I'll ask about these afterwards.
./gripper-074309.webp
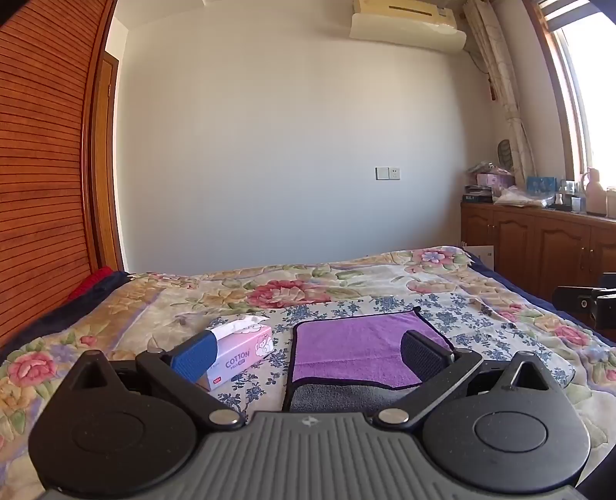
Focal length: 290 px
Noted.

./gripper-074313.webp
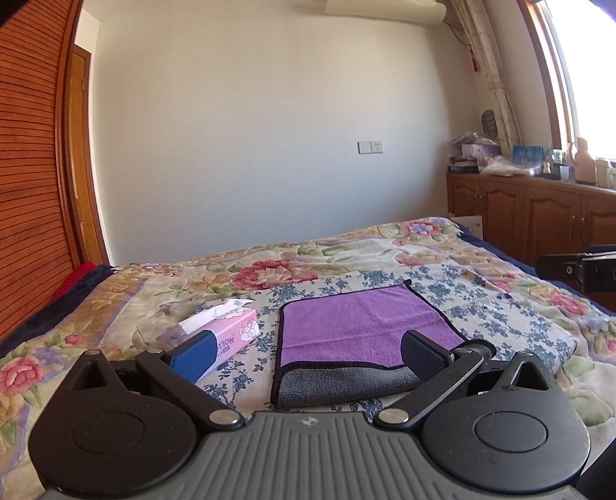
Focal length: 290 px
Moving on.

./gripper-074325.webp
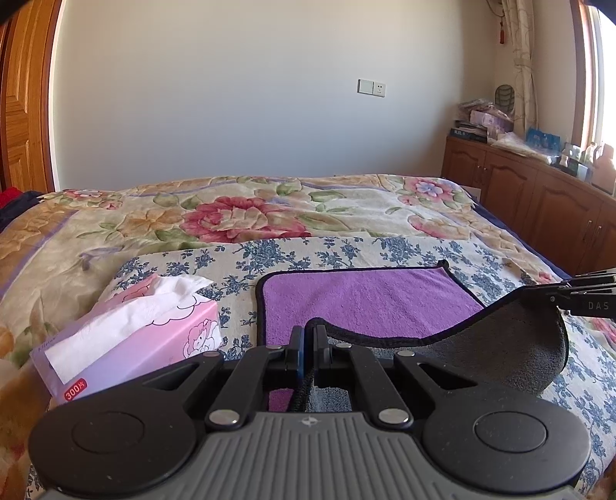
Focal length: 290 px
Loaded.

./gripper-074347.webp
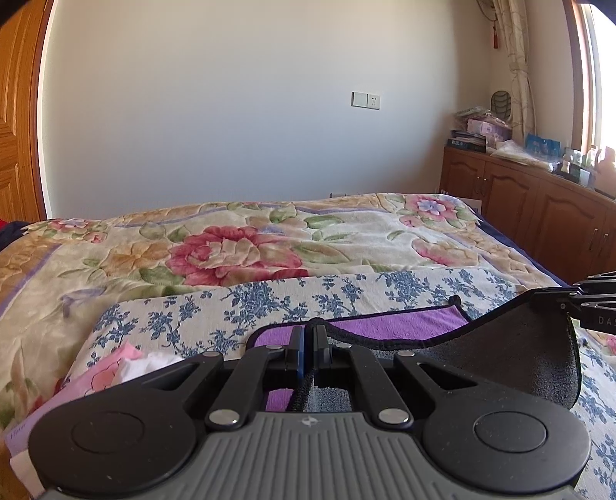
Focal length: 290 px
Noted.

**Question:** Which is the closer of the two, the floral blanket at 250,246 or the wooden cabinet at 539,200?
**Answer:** Looking at the floral blanket at 250,246 and the wooden cabinet at 539,200, the camera sits closer to the floral blanket.

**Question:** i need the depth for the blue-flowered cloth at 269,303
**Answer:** The blue-flowered cloth at 269,303 is at a depth of 0.374 m.

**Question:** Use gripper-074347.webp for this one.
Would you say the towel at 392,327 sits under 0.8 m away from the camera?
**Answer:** yes

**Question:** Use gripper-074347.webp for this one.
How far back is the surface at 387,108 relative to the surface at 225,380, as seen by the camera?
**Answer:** Relative to the surface at 225,380, the surface at 387,108 is further back by 1.344 m.

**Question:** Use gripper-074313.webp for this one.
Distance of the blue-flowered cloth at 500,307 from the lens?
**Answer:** The z-distance from the camera to the blue-flowered cloth at 500,307 is 0.463 m.

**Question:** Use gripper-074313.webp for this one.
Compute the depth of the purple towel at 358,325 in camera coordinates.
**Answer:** The purple towel at 358,325 has a depth from the camera of 0.483 m.

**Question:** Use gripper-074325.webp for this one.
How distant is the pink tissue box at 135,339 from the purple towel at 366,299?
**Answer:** distance from the purple towel at 366,299 to the pink tissue box at 135,339 is roughly 0.252 m

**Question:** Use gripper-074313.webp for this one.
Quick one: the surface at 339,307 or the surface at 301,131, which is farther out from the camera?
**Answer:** Of the two, the surface at 301,131 and the surface at 339,307, the farther is the surface at 301,131.

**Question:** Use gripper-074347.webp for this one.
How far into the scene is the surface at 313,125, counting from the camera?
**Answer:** The z-distance from the camera to the surface at 313,125 is 1.397 m.

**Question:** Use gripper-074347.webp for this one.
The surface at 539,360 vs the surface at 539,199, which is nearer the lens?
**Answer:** Out of the surface at 539,360 and the surface at 539,199, closest to the camera is the surface at 539,360.

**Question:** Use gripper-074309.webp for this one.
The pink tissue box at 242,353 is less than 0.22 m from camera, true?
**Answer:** no

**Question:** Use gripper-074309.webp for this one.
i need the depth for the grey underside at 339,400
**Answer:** The camera is separated from the grey underside at 339,400 by 0.334 m.

